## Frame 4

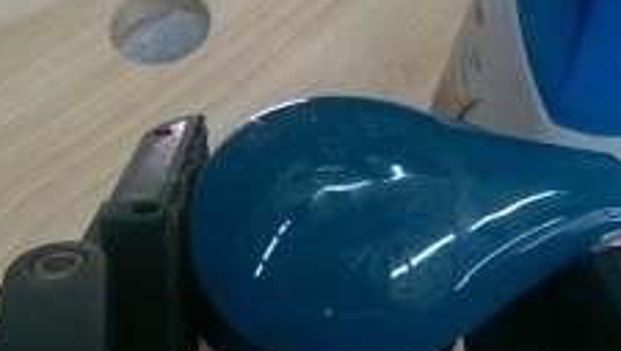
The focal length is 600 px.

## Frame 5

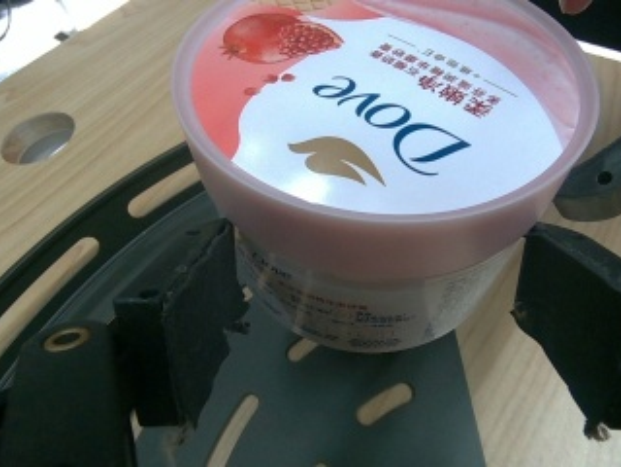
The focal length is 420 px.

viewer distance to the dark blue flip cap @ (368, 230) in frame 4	7.5 centimeters
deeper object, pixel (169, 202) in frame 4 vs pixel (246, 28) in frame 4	pixel (246, 28) in frame 4
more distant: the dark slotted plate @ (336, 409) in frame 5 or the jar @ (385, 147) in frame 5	the dark slotted plate
